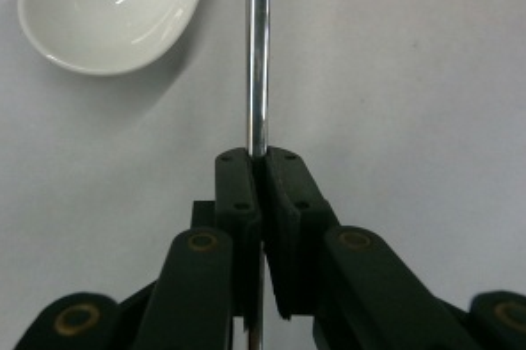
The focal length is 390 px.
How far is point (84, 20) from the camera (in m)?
0.122
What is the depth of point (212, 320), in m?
0.051
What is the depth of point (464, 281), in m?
0.128
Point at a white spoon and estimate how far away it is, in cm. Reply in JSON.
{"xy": [114, 0], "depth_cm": 12.3}
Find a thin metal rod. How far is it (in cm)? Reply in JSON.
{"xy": [256, 47], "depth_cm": 8.7}
